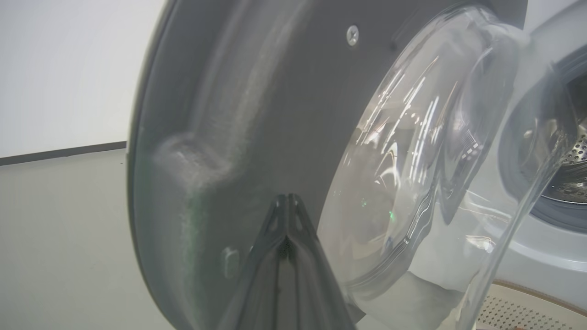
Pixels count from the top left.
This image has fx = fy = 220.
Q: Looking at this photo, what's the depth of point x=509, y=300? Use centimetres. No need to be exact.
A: 46 cm
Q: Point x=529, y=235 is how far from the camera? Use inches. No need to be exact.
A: 16 in
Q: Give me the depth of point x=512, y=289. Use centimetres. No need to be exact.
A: 46 cm
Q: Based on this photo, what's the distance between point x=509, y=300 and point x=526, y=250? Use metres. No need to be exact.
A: 0.13 m
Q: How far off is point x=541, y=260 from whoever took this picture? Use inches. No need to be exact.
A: 16 in
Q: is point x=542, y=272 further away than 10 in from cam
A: yes
